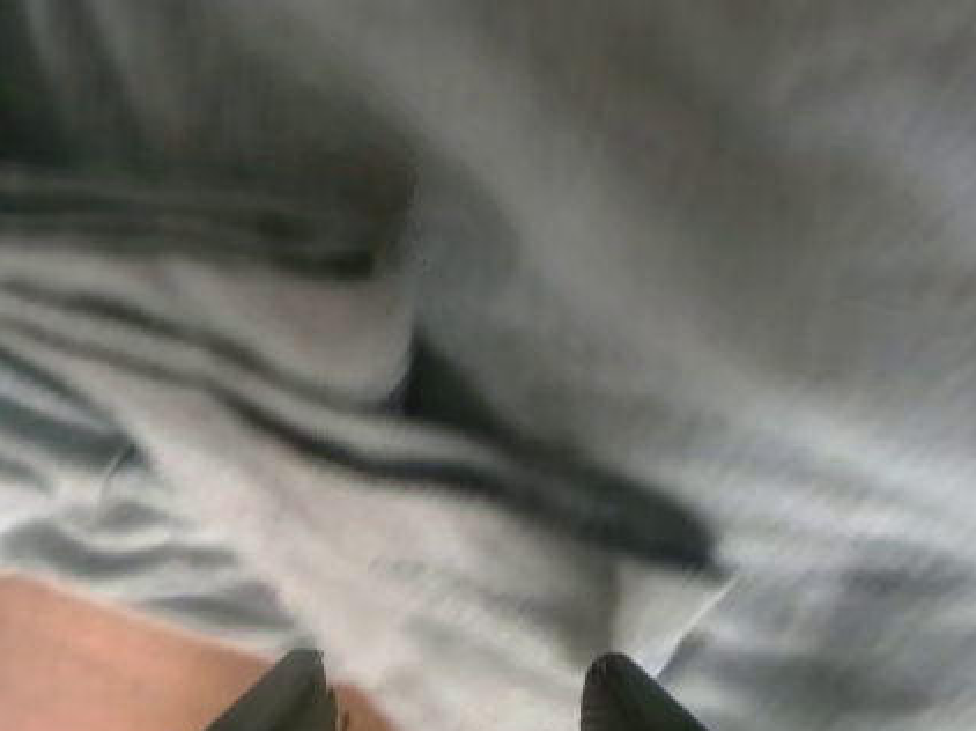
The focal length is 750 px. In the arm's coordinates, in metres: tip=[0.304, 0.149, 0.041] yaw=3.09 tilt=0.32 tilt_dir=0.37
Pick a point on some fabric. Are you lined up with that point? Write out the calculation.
Fabric: pixel (304, 320)
Where the gripper would land: (521, 504)
Gap right in the image ≈ -0.036 m
Gap up in the image ≈ 0.030 m
Image right, in the arm's axes = (cos(yaw), sin(yaw)) = (cos(3.09), sin(3.09)) = (-0.999, 0.052)
Image up, in the arm's axes = (-sin(yaw), cos(yaw)) = (-0.052, -0.999)
Move = gap right × image right + gap up × image up = -0.036 × (-0.999, 0.052) + 0.030 × (-0.052, -0.999) = (0.034, -0.032) m
Target = tip + move = (0.304, 0.149) + (0.034, -0.032) = (0.338, 0.117) m
Distance to move = √(0.034² + (-0.032)²) = 0.047 m
Lined up (within 0.02 m)? 0.047 ≥ 0.02, so no
